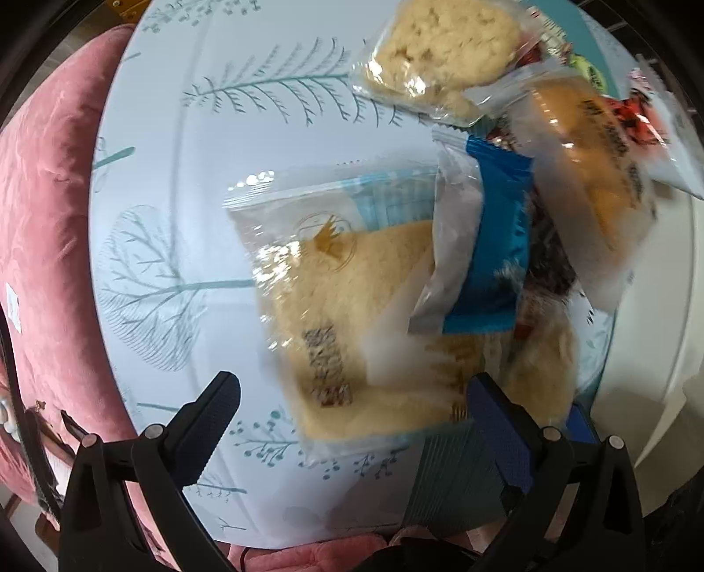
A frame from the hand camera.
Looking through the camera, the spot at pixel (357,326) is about 10.5 centimeters away.
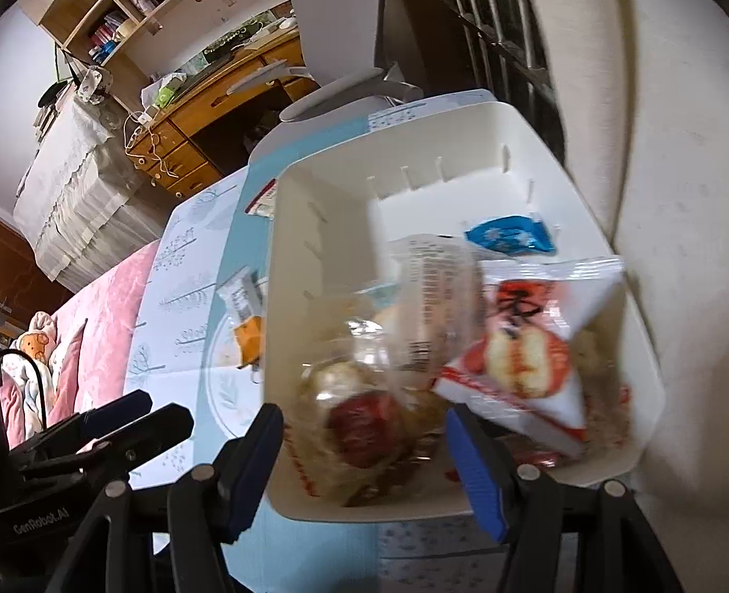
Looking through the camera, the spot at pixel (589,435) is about 15.2 centimeters away.
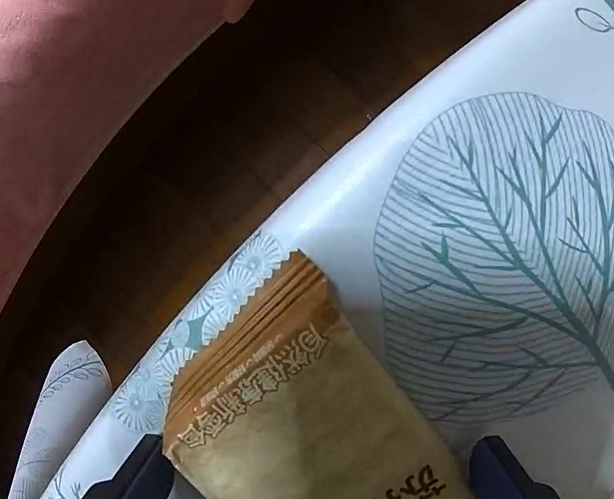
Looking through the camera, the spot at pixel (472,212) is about 10.1 centimeters away.
